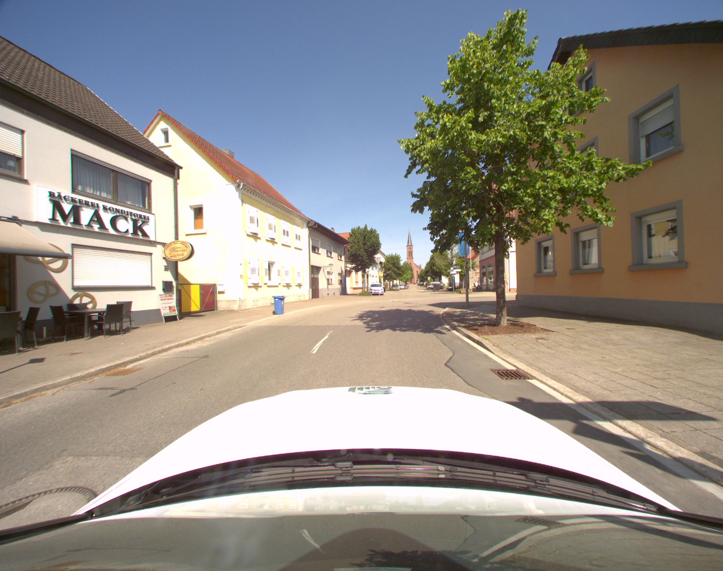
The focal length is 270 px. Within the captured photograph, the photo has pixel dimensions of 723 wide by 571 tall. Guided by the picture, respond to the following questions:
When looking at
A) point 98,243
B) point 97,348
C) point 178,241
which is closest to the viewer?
point 97,348

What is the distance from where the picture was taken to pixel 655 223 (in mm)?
8717

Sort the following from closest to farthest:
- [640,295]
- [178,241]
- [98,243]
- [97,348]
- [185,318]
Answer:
[97,348] → [640,295] → [98,243] → [178,241] → [185,318]

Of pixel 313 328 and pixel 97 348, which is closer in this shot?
pixel 97 348

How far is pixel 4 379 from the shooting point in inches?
172

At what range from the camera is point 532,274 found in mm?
12536

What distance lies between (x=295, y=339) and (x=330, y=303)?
12581 mm

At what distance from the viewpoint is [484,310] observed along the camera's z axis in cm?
1197

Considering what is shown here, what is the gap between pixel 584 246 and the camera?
32.6ft

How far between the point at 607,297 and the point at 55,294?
16.5 m

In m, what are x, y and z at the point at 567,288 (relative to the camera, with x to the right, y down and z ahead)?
(7.75, 0.16, 10.42)

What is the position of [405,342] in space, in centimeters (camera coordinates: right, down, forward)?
(98, 147, 687)

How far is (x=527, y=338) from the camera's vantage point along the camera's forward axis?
627 cm

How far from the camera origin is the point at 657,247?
7.43 meters

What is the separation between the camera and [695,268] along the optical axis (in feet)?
20.9

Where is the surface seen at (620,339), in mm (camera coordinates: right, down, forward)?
(5552, 1192, 5908)

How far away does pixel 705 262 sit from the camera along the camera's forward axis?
6.19m

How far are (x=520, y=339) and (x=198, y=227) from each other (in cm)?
1762

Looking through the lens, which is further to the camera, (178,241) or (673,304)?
(178,241)

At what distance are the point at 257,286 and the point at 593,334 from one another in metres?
16.4

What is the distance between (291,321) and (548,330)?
8951 mm

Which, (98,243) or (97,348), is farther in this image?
(98,243)

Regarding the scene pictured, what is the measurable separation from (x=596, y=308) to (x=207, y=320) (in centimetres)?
1475
